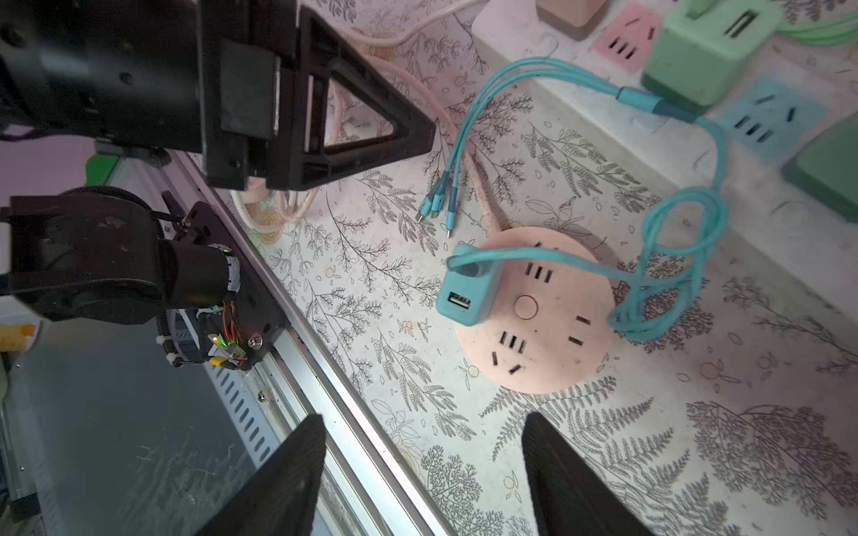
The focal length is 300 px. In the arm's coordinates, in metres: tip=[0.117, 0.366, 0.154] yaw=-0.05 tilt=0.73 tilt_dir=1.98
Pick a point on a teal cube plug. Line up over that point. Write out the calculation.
Teal cube plug: at (469, 287)
Going straight down, the gripper lands at: (485, 371)
Error right in the image ~ 0.002 m
Error up in the image ~ 0.048 m
Image right, in the arm's axes = (cos(yaw), sin(yaw)) = (cos(-0.05), sin(-0.05)) = (0.999, -0.050)
Image up, in the arm's axes = (-sin(yaw), cos(yaw)) = (0.050, 0.999)
Move = error right * image right + error up * image up = 0.002 * (0.999, -0.050) + 0.048 * (0.050, 0.999) = (0.004, 0.048) m
Goal = tip + move = (0.117, 0.366) + (0.004, 0.048) = (0.121, 0.414) m
Distance to move = sqrt(0.004**2 + 0.048**2) = 0.048 m
Lined up to begin with (within 0.02 m)? 0.048 >= 0.02, so no
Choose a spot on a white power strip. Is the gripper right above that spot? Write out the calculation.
White power strip: at (666, 153)
Going straight down, the gripper lands at: (485, 371)
Error right in the image ~ 0.111 m
Error up in the image ~ 0.121 m
Image right, in the arm's axes = (cos(yaw), sin(yaw)) = (cos(-0.05), sin(-0.05)) = (0.999, -0.050)
Image up, in the arm's axes = (-sin(yaw), cos(yaw)) = (0.050, 0.999)
Move = error right * image right + error up * image up = 0.111 * (0.999, -0.050) + 0.121 * (0.050, 0.999) = (0.117, 0.115) m
Goal = tip + move = (0.117, 0.366) + (0.117, 0.115) = (0.234, 0.481) m
Distance to move = sqrt(0.117**2 + 0.115**2) = 0.164 m
Lined up (within 0.02 m)? 0.164 >= 0.02, so no
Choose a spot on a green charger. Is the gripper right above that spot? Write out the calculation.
Green charger: at (713, 34)
Going straight down, the gripper lands at: (485, 371)
Error right in the image ~ 0.118 m
Error up in the image ~ 0.149 m
Image right, in the arm's axes = (cos(yaw), sin(yaw)) = (cos(-0.05), sin(-0.05)) = (0.999, -0.050)
Image up, in the arm's axes = (-sin(yaw), cos(yaw)) = (0.050, 0.999)
Move = error right * image right + error up * image up = 0.118 * (0.999, -0.050) + 0.149 * (0.050, 0.999) = (0.125, 0.143) m
Goal = tip + move = (0.117, 0.366) + (0.125, 0.143) = (0.242, 0.509) m
Distance to move = sqrt(0.125**2 + 0.143**2) = 0.190 m
Lined up (within 0.02 m)? 0.190 >= 0.02, so no
